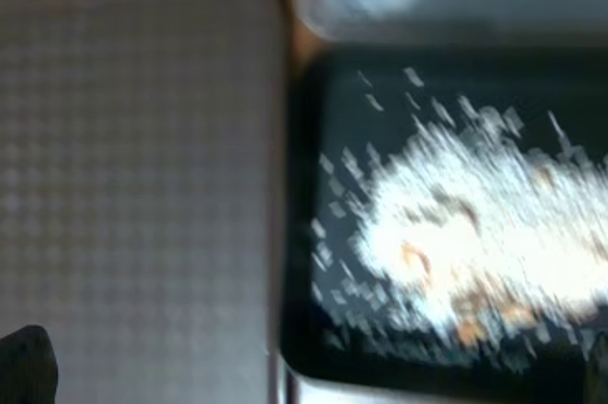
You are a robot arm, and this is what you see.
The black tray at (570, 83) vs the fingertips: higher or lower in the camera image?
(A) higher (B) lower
A
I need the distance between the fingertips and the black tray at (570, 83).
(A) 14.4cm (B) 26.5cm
B
